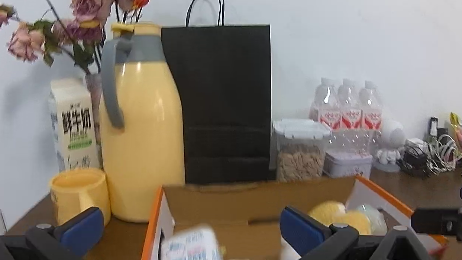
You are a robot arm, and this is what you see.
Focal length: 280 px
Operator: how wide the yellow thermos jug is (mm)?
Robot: ~133mm.
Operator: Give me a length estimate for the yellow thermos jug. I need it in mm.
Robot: ~312mm.
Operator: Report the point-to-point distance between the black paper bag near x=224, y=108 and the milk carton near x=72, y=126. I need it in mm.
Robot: ~296mm.
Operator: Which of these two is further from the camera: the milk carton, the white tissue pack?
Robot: The milk carton.
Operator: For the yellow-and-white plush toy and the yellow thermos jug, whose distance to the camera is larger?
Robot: The yellow thermos jug.
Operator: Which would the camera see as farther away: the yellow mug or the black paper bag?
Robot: The black paper bag.
